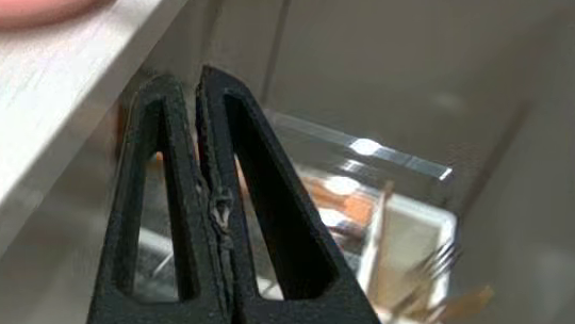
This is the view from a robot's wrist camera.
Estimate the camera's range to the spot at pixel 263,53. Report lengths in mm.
Somewhere near 909 mm.
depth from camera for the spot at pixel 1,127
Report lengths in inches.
Estimated at 13 in.
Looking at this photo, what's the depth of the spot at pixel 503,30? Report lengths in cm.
Roughly 82 cm from the viewpoint.
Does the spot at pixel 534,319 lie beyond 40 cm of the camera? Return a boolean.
true
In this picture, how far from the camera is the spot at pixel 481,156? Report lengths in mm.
It's roughly 938 mm from the lens.
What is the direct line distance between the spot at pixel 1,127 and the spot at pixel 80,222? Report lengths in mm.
Looks like 205 mm.
